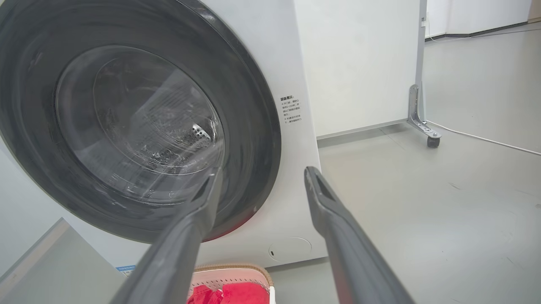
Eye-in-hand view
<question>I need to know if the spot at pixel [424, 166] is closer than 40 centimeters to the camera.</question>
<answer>no</answer>
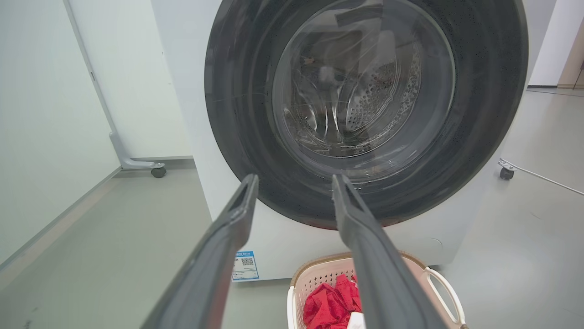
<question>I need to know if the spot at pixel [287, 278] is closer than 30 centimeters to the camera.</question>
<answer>no</answer>
